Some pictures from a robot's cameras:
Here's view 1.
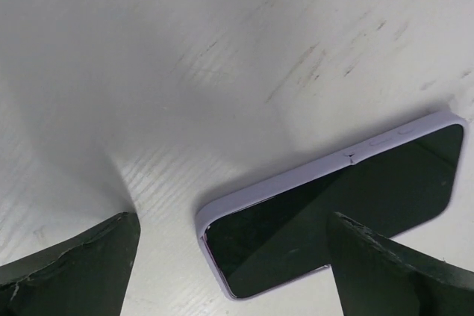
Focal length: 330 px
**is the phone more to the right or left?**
Right

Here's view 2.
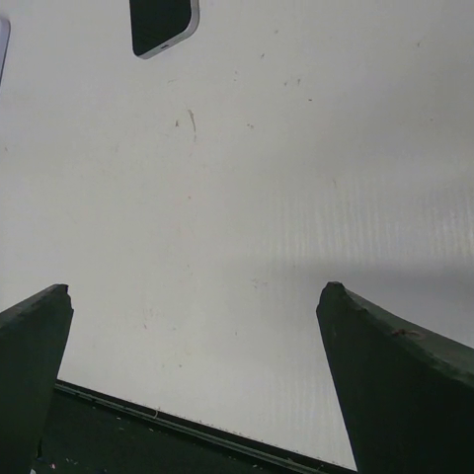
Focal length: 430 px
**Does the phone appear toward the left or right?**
Left

